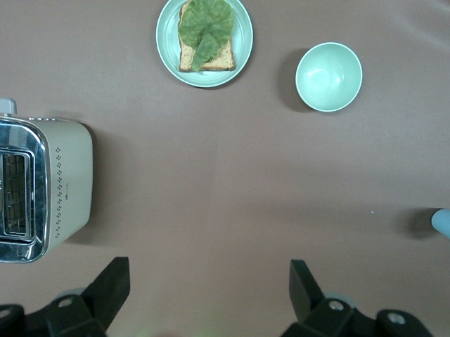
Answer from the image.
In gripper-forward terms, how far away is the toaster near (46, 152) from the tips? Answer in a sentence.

In the pointing direction, the distance still to close between the jaws and the toaster near (46, 152) is 28.3 centimetres.

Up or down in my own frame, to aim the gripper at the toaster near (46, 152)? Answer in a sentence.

To aim directly at the toaster near (46, 152), the end effector must shift, in its own frame, up.

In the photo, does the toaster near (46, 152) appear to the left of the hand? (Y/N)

Y.

